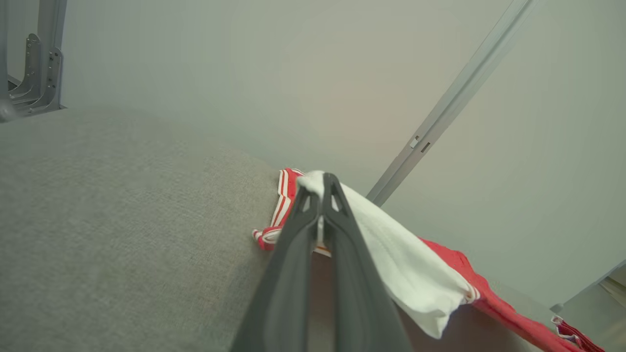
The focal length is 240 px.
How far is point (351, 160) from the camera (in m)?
0.707
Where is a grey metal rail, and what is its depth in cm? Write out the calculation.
Position in the image: (455, 98)
Opposite edges: (445, 91), (465, 106)
Size in the image = √((465 − 445)² + (106 − 91)²) = 25 px
Physical size ≈ 7.0 cm
Distance = focal length × physical size ÷ size in the image = 240 × 7.0 ÷ 25 = 67.2 cm
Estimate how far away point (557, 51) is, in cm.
58.1
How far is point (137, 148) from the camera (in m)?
0.299
